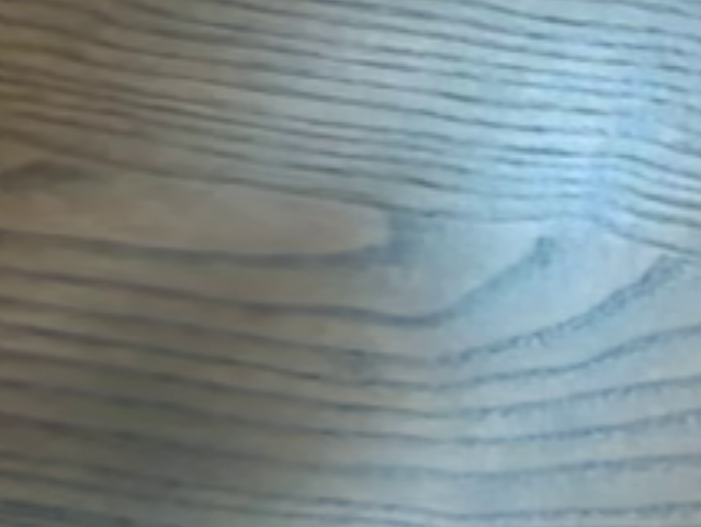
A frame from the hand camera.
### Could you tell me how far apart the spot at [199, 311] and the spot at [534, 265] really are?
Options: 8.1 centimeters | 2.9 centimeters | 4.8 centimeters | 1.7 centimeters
8.1 centimeters

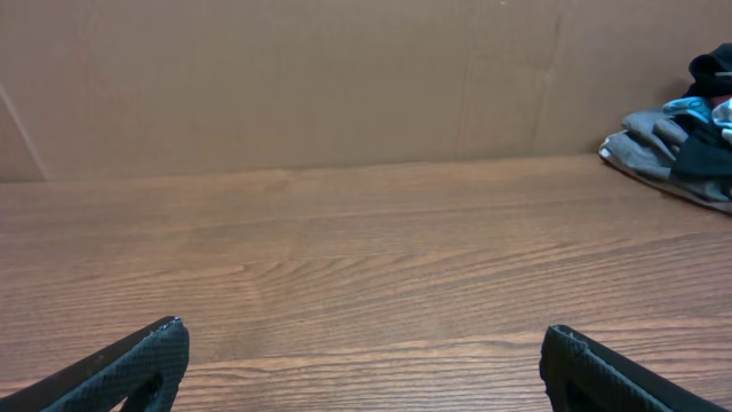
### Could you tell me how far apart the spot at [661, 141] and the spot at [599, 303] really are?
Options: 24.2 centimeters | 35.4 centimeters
35.4 centimeters

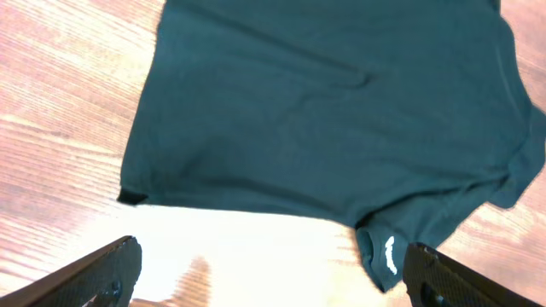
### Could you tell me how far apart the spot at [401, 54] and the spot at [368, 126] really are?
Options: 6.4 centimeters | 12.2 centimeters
12.2 centimeters

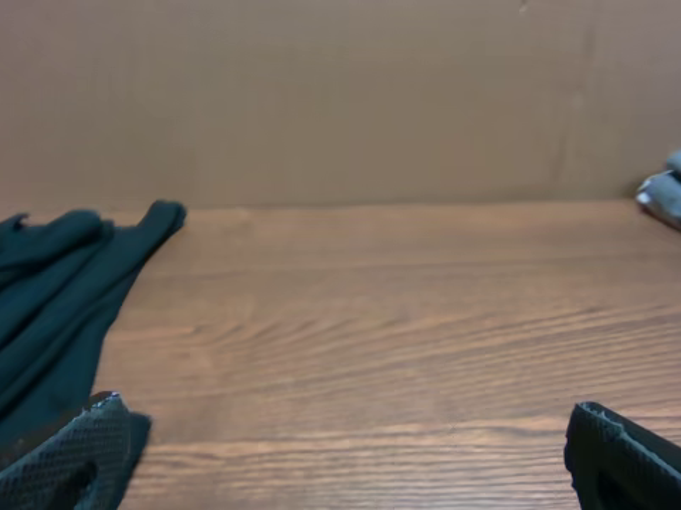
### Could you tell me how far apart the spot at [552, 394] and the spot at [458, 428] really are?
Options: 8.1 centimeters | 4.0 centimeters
8.1 centimeters

